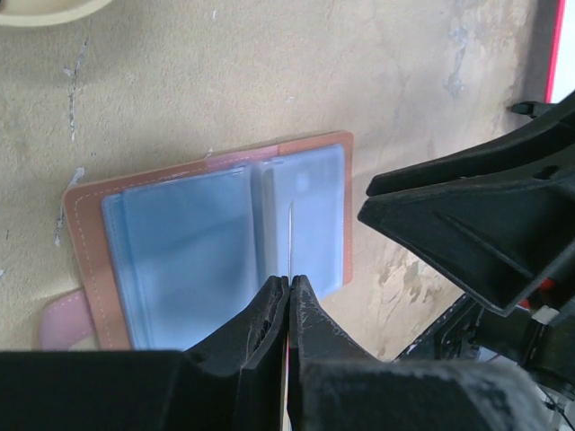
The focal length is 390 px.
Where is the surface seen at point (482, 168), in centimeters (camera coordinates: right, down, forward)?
(9.6, -2.3, 18.4)

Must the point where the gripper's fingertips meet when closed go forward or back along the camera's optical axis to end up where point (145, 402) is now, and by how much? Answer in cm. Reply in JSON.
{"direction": "back", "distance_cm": 11.7}

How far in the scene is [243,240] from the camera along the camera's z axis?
0.200 m

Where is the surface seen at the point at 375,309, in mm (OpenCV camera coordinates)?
(75, 79, 320)

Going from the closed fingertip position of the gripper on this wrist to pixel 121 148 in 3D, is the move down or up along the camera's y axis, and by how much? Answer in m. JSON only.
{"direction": "up", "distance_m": 0.052}

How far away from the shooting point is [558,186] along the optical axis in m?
0.142

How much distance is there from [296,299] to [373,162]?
0.574 feet

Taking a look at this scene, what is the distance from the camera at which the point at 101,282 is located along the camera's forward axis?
6.33 inches

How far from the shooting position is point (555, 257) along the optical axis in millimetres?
148

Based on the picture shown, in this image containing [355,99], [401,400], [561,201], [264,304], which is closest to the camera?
[401,400]

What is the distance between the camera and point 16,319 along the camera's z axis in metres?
0.144

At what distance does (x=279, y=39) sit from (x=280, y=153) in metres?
0.056

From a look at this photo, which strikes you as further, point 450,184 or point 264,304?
point 450,184

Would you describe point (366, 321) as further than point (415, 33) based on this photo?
Yes

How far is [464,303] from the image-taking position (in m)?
0.448

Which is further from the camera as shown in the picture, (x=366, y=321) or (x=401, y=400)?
(x=366, y=321)

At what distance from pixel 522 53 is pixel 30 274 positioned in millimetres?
465

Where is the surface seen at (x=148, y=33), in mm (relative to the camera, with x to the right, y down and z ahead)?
(-53, -69, 150)

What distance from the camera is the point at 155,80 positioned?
15.6 centimetres

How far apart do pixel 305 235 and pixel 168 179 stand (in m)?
0.089

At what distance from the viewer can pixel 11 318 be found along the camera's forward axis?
143mm

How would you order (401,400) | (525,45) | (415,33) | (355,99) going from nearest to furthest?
(401,400) → (355,99) → (415,33) → (525,45)

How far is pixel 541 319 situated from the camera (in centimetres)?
16.3

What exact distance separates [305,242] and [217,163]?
7.4 centimetres

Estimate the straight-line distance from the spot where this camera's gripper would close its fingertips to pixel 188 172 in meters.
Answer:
0.069

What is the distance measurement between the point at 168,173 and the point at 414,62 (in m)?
0.196

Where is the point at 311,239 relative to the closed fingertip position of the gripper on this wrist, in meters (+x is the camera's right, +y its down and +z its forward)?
(0.013, -0.012, 0.082)
